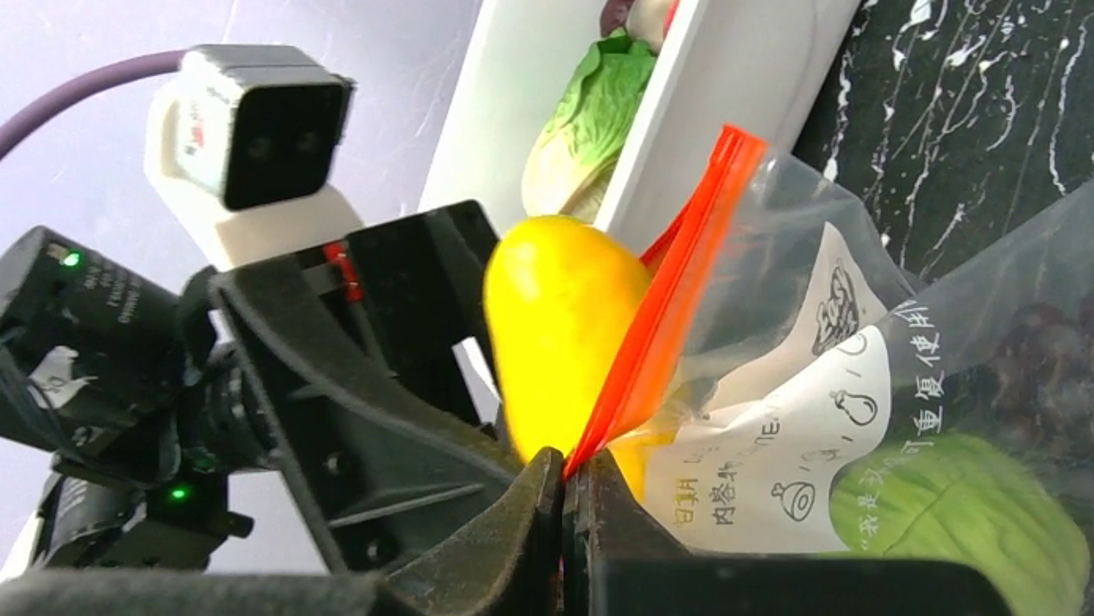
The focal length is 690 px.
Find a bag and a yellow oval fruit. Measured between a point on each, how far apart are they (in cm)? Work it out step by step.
Bag: at (1075, 436), depth ~ 29.0 cm
Yellow oval fruit: at (564, 278), depth ~ 17.4 cm
Offset across the image ~ 21.8 cm
Depth offset = 29.0 - 17.4 = 11.6 cm
Straight-line distance = sqrt(offset across the image**2 + depth offset**2) = sqrt(21.8**2 + 11.6**2) = 24.7 cm
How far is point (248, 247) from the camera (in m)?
0.208
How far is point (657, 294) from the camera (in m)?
0.154
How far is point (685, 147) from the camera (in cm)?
40.7
